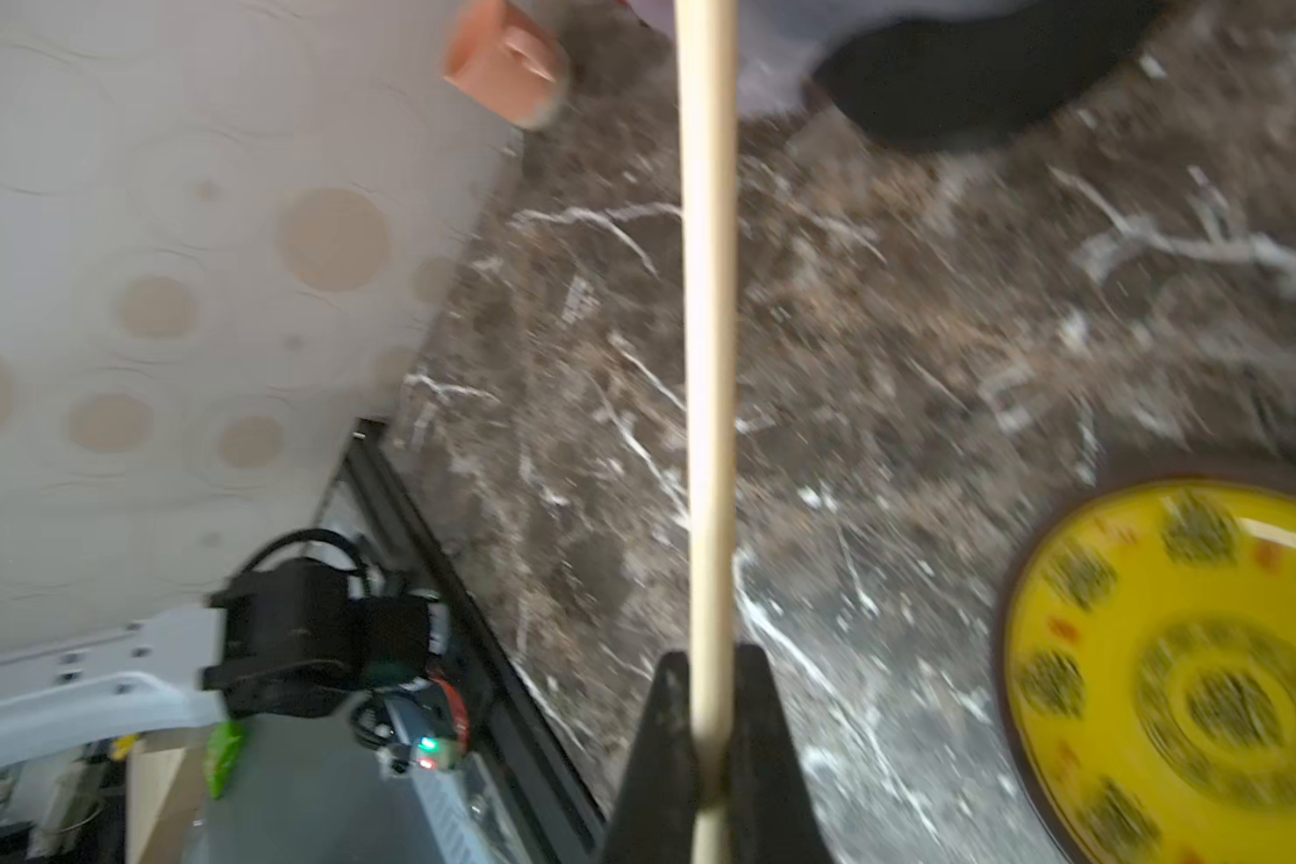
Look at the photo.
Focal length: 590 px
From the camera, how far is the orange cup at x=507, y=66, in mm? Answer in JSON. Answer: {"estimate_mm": 533}
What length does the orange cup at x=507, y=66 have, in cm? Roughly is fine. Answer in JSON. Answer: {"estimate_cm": 12}
